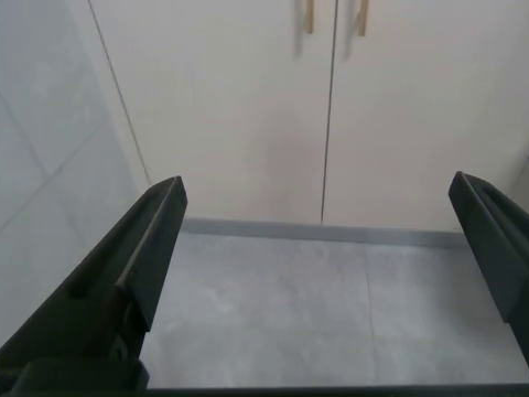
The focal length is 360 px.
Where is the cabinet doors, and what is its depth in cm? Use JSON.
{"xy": [326, 89], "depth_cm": 63.7}
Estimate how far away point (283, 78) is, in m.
0.628
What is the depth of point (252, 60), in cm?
60.8
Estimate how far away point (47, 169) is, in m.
0.552
